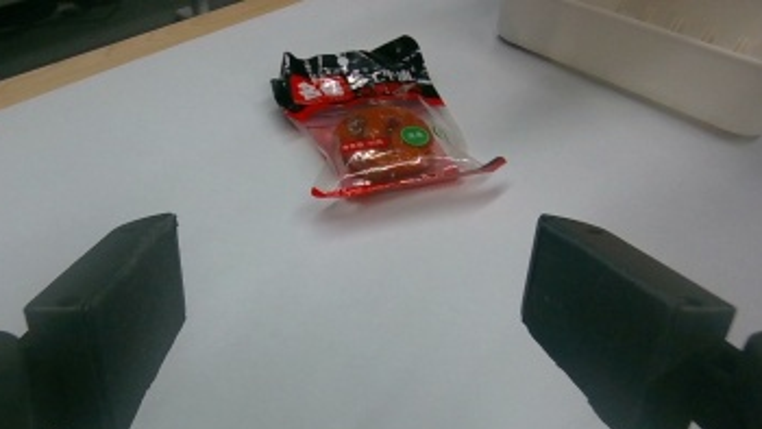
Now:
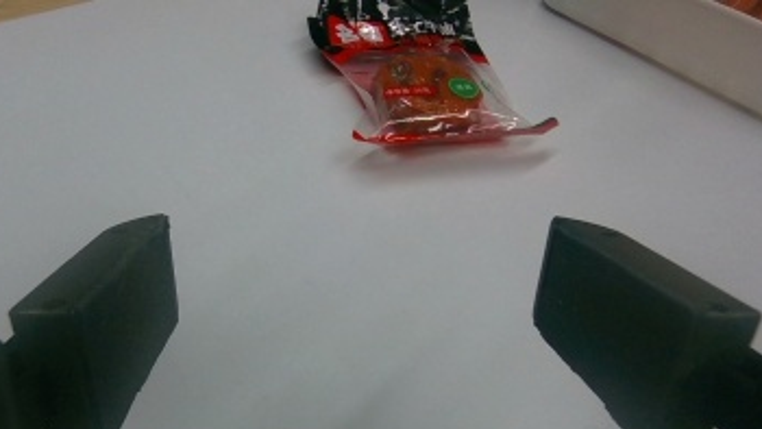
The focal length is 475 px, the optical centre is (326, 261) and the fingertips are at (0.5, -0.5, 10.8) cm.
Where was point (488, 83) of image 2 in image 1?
[440, 127]
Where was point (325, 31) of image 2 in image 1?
[288, 91]
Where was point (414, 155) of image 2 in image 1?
[373, 202]
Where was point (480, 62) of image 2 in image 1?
[435, 105]
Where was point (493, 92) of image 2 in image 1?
[445, 136]
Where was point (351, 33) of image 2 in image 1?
[313, 90]
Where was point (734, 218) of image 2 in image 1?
[686, 233]
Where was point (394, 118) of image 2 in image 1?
[351, 171]
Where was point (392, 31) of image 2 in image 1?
[352, 84]
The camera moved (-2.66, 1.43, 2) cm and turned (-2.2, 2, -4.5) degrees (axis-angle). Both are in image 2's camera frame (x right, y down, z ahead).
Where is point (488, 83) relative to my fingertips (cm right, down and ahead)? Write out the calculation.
Match in image 1: (440, 127)
Lens distortion: small
Corrected for the turn = (440, 127) rotated by (2.2, -2, 4.5) degrees = (435, 117)
Parallax in x = 435 - 488 = -53 px
Pixels from centre = 435 - 326 = 109 px
Depth = (focal length * move right - pixels from centre * move ahead) / parallax = (475 * (-2.66) - 109 * 2) / (-53) = (-1263.5 - 218) / (-53) = -1481.5 / (-53) = 28.0 cm
Right of the camera = (x - centre x) * depth / focal length = (488 - 326) * 28.0 / 475 = 9.5 cm
Down from the camera = (y - centre y) * depth / focal length = (83 - 261) * 28.0 / 475 = -10.5 cm
Offset = (right, down, depth) - fingertips = (9.5, -10.5, 28.0) - (0.5, -0.5, 10.8) = (9.0, -10.0, 17.2) cm
Is that point where the fingertips would close? no
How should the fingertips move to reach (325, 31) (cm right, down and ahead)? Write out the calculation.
Match in image 1: (288, 91)
Lens distortion: small
Corrected for the turn = (288, 91) rotated by (2.2, -2, 4.5) degrees = (285, 66)
Parallax in x = 285 - 325 = -40 px
Pixels from centre = 285 - 326 = -41 px
Depth = (focal length * move right - pixels from centre * move ahead) / parallax = (475 * (-2.66) - (-41) * 2) / (-40) = (-1263.5 - (-82)) / (-40) = -1181.5 / (-40) = 29.5 cm
Right of the camera = (x - centre x) * depth / focal length = (325 - 326) * 29.5 / 475 = -0.1 cm
Down from the camera = (y - centre y) * depth / focal length = (31 - 261) * 29.5 / 475 = -14.3 cm
Offset = (right, down, depth) - fingertips = (-0.1, -14.3, 29.5) - (0.5, -0.5, 10.8) = (-0.6, -13.8, 18.7) cm
Is that point where the fingertips would close? no
